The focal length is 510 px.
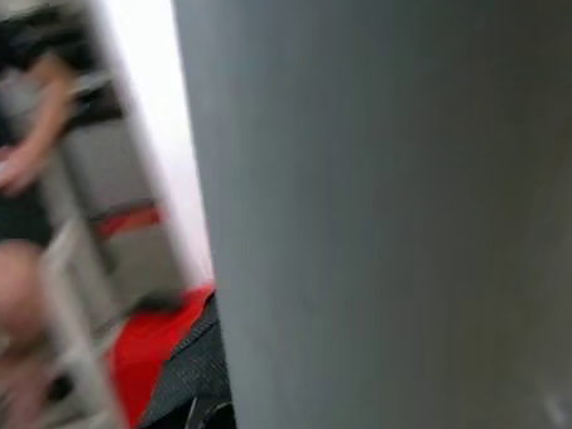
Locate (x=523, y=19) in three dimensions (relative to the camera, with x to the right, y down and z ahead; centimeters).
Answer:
(1.8, -1.5, 3.6)

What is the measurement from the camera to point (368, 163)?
0.043 metres

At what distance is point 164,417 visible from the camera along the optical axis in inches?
2.73

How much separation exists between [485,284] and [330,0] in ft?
0.092

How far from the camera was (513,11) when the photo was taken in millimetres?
36

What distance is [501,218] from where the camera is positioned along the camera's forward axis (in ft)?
0.138

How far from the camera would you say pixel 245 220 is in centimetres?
5.3

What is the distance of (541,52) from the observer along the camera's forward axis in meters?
0.037

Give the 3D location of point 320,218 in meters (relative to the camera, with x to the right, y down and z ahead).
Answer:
(0.003, 0.000, 0.047)

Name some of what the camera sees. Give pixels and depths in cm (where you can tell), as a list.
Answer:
- leg (433, 186): 4.2 cm
- blurred person (4, 212)

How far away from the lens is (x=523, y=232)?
42 mm

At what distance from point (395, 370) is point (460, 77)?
2.9 cm

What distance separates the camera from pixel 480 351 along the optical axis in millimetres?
48

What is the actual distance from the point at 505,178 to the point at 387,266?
0.043ft
